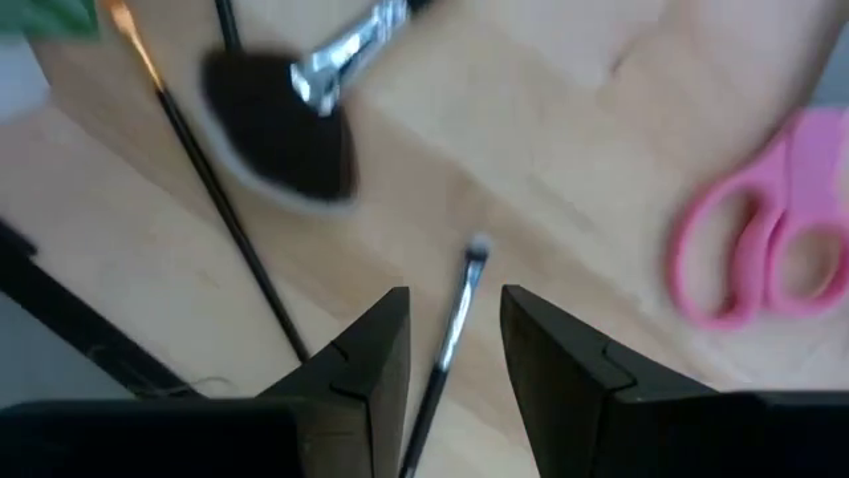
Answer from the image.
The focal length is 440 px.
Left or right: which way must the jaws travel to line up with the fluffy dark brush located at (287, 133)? left
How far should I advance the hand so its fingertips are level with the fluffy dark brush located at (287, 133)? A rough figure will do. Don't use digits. seven centimetres
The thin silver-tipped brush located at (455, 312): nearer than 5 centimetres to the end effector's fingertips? no
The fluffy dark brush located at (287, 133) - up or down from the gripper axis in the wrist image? up
